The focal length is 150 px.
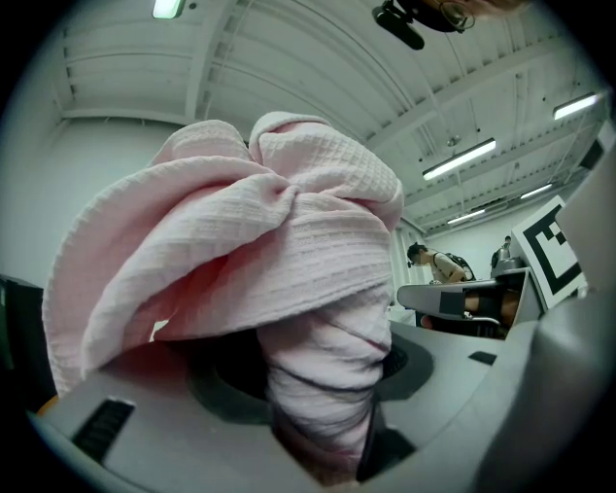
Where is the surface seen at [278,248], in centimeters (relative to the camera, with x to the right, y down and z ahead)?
(-1.4, 0.1, 6.9)

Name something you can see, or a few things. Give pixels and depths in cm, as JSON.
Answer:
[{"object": "fabric", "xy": [289, 251], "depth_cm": 6.8}]

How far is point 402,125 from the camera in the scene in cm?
113.6

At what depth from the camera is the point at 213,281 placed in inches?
2.54

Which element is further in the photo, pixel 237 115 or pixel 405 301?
pixel 237 115

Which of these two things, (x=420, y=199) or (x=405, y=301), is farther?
(x=420, y=199)

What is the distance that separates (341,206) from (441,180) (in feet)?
11.93

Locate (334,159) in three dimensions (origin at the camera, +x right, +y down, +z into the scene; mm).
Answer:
(18, -58, 89)

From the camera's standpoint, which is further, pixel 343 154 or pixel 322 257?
pixel 343 154

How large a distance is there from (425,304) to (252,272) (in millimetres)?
168

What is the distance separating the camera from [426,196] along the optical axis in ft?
8.30

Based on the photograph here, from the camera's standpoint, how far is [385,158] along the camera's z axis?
5.730ft

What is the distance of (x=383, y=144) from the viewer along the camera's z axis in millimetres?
1376

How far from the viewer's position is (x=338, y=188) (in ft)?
0.28

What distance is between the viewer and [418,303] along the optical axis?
0.429 ft

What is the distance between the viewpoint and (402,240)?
148.33 inches

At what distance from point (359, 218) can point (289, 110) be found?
65.19 inches

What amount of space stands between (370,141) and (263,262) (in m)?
2.03
